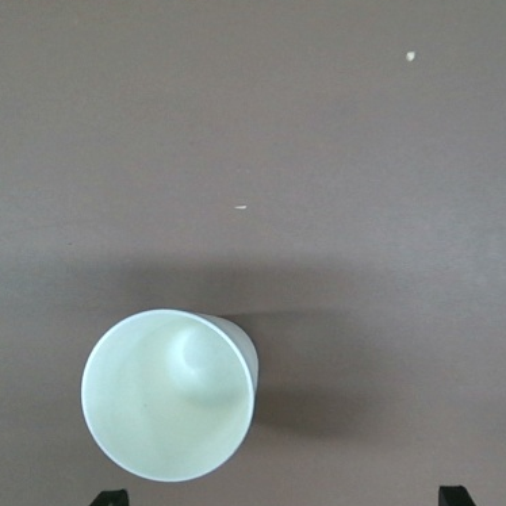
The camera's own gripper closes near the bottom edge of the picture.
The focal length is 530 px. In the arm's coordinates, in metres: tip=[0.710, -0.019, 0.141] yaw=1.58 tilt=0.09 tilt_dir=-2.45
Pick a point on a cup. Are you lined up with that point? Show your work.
Cup: at (169, 379)
Going straight down, the gripper lands at: (311, 398)
Gap right in the image: about -0.082 m
Gap up in the image: about 0.013 m
Image right, in the arm's axes = (cos(yaw), sin(yaw)) = (cos(1.58), sin(1.58)) = (-0.009, 1.000)
Image up, in the arm's axes = (-sin(yaw), cos(yaw)) = (-1.000, -0.009)
Move = gap right * image right + gap up * image up = -0.082 * (-0.009, 1.000) + 0.013 * (-1.000, -0.009) = (-0.012, -0.082) m
Target = tip + move = (0.710, -0.019) + (-0.012, -0.082) = (0.698, -0.101) m
Distance to move = sqrt((-0.012)^2 + (-0.082)^2) = 0.083 m
Lined up (within 0.02 m)? 0.083 >= 0.02, so no
